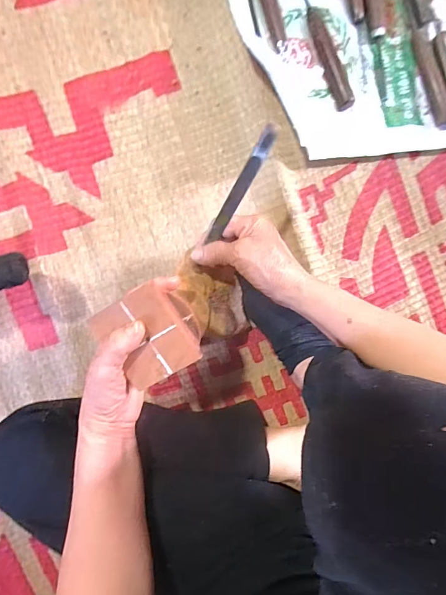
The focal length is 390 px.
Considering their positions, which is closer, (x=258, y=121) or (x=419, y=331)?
(x=419, y=331)

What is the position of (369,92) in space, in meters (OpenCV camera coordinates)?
(0.183, -0.251, 0.489)

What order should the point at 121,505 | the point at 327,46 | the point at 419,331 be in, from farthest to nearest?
the point at 327,46, the point at 121,505, the point at 419,331

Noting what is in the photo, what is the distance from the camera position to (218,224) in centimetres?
40.6

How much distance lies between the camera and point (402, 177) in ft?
1.622

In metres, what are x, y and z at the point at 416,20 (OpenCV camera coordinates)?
(0.236, -0.331, 0.483)

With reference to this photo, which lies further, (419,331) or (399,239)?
(399,239)

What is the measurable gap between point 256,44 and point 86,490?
509mm

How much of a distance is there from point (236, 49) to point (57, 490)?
529mm

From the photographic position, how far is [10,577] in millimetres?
498

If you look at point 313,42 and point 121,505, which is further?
point 313,42

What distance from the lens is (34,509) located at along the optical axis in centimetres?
38.6

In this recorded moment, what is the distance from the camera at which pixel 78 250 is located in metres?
0.507

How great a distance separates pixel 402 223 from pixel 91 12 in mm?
451

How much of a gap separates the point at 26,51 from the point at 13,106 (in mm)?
65

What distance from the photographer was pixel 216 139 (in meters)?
0.502

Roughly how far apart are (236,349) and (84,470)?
0.228 m

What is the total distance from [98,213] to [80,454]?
29.2 cm

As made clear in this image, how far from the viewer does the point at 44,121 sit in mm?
506

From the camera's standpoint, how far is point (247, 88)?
489 mm

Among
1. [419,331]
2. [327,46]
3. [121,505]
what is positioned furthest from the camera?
[327,46]

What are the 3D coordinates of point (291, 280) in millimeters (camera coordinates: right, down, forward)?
(66, -15, 364)

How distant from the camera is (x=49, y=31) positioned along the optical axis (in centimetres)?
50.4
